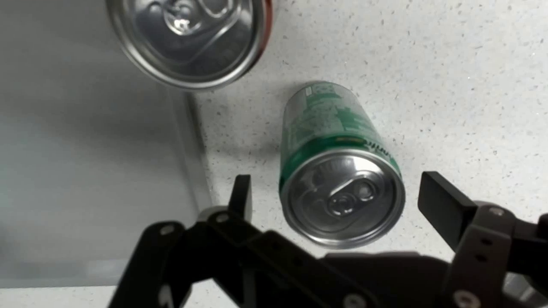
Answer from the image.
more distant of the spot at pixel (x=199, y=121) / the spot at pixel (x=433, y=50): the spot at pixel (x=199, y=121)
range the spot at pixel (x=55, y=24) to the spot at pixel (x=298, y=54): 16.2 centimeters
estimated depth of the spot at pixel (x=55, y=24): 20.6 centimeters
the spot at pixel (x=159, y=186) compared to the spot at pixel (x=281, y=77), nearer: the spot at pixel (x=281, y=77)
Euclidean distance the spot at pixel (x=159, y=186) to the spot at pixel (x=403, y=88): 20.7 centimeters
